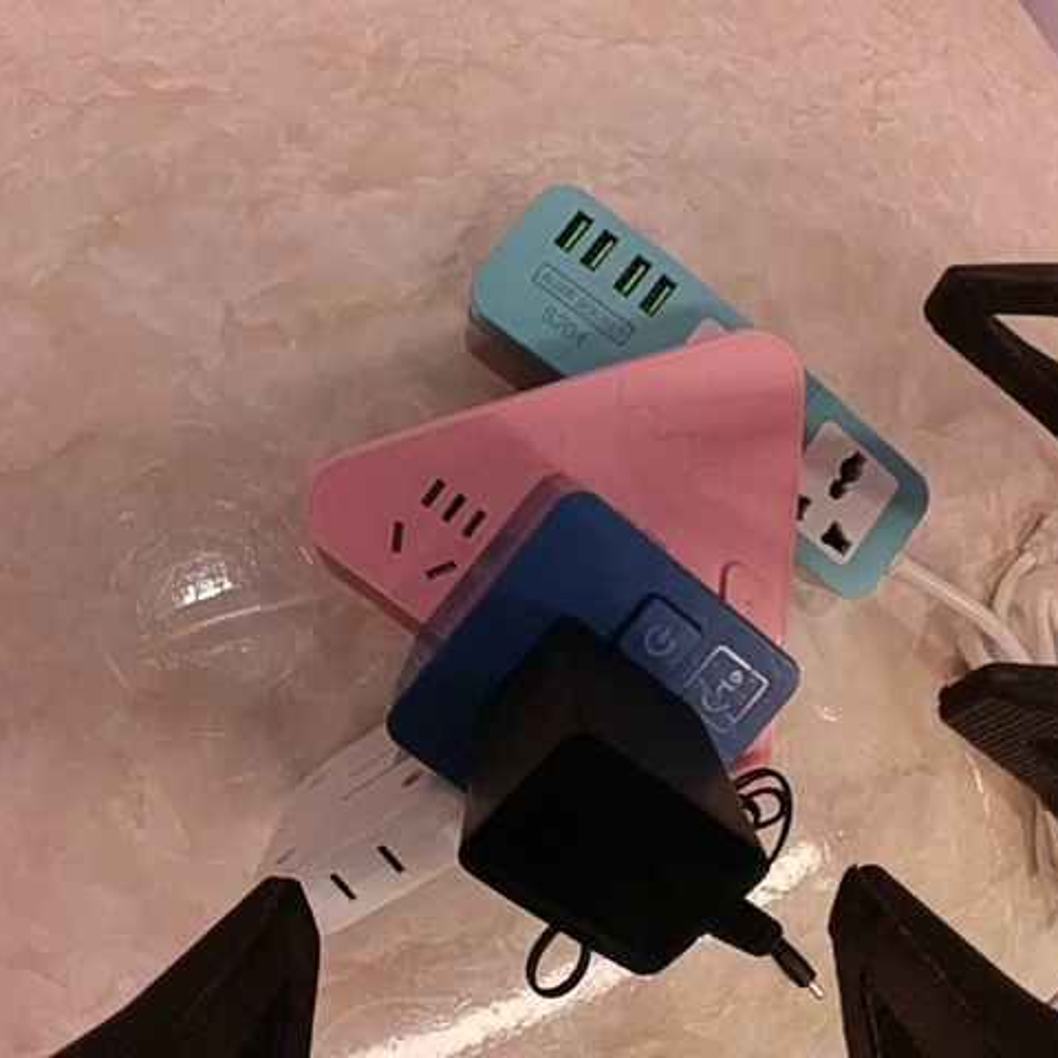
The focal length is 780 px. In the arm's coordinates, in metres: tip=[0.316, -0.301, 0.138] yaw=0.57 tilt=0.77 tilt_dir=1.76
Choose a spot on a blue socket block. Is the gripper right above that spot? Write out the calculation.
Blue socket block: pixel (576, 287)
Where the gripper would land: (572, 915)
Error right in the picture ≈ 0.035 m
Error up in the picture ≈ 0.147 m
Picture right, in the arm's axes = (cos(yaw), sin(yaw)) = (cos(0.57), sin(0.57)) = (0.842, 0.540)
Picture up, in the arm's axes = (-sin(yaw), cos(yaw)) = (-0.540, 0.842)
Move = error right · picture right + error up · picture up = 0.035 · (0.842, 0.540) + 0.147 · (-0.540, 0.842) = (-0.050, 0.143) m
Target = tip + move = (0.316, -0.301) + (-0.050, 0.143) = (0.266, -0.158) m
Length of the move = √((-0.050)² + 0.143²) = 0.151 m
Lined up (within 0.02 m)? 0.151 ≥ 0.02, so no
